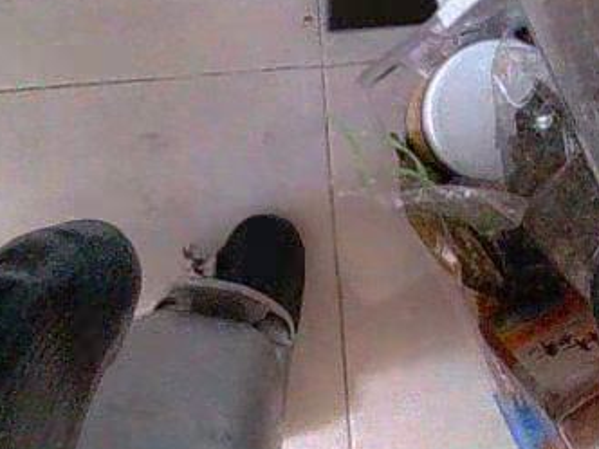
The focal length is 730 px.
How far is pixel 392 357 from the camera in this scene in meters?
0.63

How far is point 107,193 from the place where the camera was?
0.61 m

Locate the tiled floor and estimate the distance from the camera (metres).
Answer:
[89, 136], 0.607 metres

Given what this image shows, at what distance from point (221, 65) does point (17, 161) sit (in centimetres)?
18.8

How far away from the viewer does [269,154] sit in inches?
23.97

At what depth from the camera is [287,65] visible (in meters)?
0.60

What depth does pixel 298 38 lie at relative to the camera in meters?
0.59

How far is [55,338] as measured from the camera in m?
0.08

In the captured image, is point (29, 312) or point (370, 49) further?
point (370, 49)

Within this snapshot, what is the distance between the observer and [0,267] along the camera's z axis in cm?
7.8

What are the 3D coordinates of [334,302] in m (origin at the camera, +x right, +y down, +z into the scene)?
(0.030, 0.065, 0.626)

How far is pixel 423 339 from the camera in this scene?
0.63 metres

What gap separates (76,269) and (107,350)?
0.02 m

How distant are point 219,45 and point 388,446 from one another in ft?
1.21

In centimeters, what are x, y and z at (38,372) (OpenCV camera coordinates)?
(-2.6, 1.4, 7.3)

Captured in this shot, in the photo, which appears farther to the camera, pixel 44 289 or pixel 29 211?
pixel 29 211
